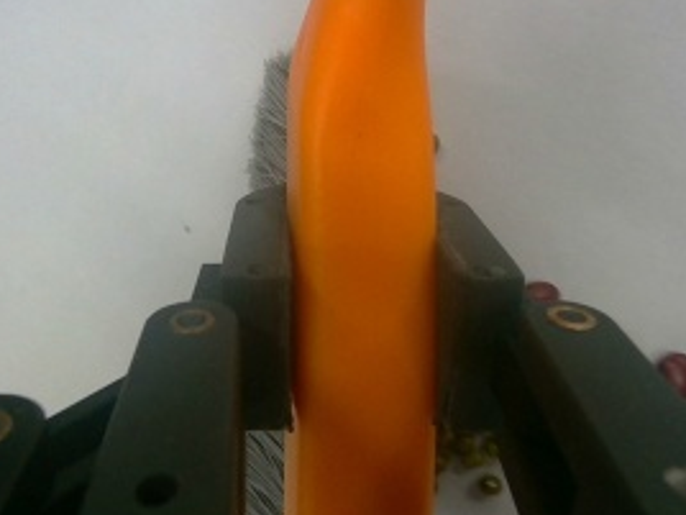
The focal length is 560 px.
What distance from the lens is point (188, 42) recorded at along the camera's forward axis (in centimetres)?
15.3

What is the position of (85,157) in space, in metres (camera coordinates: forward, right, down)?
(0.162, -0.077, -0.030)

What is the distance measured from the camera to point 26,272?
16.7 centimetres

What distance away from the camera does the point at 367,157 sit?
7.2 centimetres

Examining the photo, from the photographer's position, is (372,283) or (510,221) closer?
(372,283)

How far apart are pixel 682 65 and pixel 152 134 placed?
0.432 ft

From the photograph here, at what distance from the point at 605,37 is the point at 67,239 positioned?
15.3 cm

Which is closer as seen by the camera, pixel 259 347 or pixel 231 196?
pixel 259 347

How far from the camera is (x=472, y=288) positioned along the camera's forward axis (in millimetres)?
76

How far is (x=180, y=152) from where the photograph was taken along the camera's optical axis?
153 mm

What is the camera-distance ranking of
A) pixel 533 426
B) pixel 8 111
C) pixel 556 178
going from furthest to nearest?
pixel 8 111
pixel 556 178
pixel 533 426

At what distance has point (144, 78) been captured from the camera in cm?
15.7

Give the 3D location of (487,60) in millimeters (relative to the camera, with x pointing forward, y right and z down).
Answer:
(132, 34, -47)

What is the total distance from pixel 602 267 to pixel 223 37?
11.2 centimetres

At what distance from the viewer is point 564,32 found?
0.128 m

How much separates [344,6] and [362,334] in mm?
45

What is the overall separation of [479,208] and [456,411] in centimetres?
6.1

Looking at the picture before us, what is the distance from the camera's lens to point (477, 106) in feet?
0.435

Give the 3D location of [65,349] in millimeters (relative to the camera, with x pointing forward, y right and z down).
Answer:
(163, -84, 28)

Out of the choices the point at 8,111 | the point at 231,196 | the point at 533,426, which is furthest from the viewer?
the point at 8,111

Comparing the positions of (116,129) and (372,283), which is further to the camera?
(116,129)

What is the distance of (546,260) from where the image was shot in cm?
12.8

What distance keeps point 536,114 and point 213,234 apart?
8.6cm
